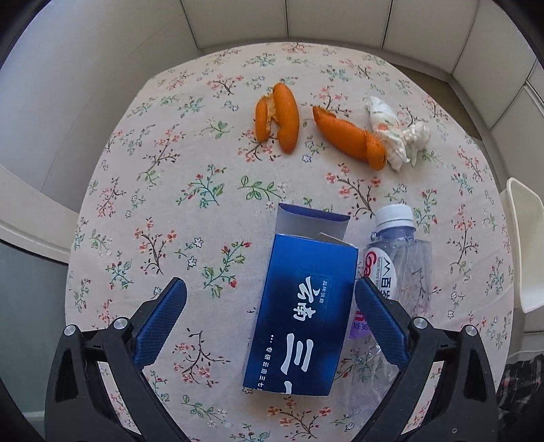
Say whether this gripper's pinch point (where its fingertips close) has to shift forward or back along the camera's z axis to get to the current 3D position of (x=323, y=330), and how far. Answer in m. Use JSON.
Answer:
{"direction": "back", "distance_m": 0.019}

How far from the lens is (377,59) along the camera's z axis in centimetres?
25.3

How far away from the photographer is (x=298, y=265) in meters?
0.126

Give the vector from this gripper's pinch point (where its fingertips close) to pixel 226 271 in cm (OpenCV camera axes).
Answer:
(-3.8, 0.6, 3.8)

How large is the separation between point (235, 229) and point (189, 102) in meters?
0.193

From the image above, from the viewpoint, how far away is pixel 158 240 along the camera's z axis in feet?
0.596

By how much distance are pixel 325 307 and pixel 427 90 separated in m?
0.989

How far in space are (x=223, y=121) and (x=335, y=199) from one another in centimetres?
14.9

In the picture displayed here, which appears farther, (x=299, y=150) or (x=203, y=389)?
(x=299, y=150)

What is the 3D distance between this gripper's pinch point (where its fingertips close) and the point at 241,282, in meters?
0.044

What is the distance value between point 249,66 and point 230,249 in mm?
256

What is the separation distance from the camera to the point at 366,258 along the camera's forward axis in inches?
5.24

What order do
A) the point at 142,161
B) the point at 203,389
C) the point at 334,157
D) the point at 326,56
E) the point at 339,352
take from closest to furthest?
the point at 339,352
the point at 203,389
the point at 334,157
the point at 142,161
the point at 326,56

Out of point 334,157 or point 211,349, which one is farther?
point 334,157

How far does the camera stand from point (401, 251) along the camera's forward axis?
12.2cm

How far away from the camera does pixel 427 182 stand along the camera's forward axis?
17.6 cm

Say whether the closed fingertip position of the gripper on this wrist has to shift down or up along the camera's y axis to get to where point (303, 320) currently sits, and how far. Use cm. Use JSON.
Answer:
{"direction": "down", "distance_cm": 2.3}

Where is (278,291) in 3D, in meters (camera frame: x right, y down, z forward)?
(0.004, 0.041, 0.121)

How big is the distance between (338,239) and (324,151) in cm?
10.3

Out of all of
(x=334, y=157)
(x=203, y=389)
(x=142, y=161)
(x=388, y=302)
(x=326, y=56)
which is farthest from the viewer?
(x=326, y=56)

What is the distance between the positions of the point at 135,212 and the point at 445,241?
0.324 metres

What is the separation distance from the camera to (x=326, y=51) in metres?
0.252

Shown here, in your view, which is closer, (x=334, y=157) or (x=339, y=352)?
(x=339, y=352)

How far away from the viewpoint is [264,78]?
0.753 feet

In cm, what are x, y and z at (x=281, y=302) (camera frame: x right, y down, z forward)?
(0.5, 4.7, 11.9)

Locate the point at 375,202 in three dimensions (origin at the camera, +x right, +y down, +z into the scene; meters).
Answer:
(0.095, -0.018, 0.175)

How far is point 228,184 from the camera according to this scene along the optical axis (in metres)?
0.194
